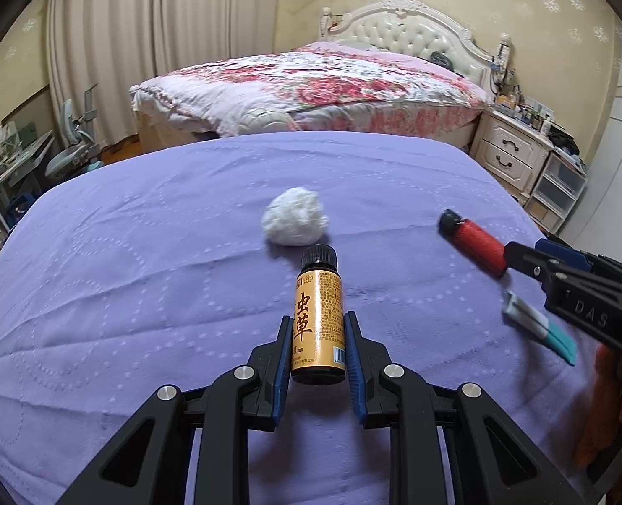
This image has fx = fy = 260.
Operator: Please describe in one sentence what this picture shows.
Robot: In a bedroom, a gripper is placed around a small gold bottle on a purple cloth-covered surface, with a crumpled white wad, a red cylindrical item and a teal and white item nearby, and a bed with floral bedding in the background.
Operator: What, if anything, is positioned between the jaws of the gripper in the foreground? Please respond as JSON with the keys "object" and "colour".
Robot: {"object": "small bottle with a black cap", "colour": "gold"}
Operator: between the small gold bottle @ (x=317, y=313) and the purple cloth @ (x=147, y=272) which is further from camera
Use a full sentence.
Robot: Depth comparison of the small gold bottle @ (x=317, y=313) and the purple cloth @ (x=147, y=272): the farther is the purple cloth.
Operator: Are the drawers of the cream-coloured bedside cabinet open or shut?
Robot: They are shut.
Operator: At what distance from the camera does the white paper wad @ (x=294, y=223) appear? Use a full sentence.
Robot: Measured from the camera, the white paper wad @ (x=294, y=223) is 15.9 centimeters away.
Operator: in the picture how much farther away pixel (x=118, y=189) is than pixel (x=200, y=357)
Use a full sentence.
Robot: Subtracting the depth of pixel (x=200, y=357) from that of pixel (x=118, y=189) gives 12.0 centimeters.
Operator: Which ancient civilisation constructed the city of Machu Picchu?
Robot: The Inca civilisation.
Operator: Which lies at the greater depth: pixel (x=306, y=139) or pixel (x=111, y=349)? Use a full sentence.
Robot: Between pixel (x=306, y=139) and pixel (x=111, y=349), the more distant from the lens is pixel (x=306, y=139).
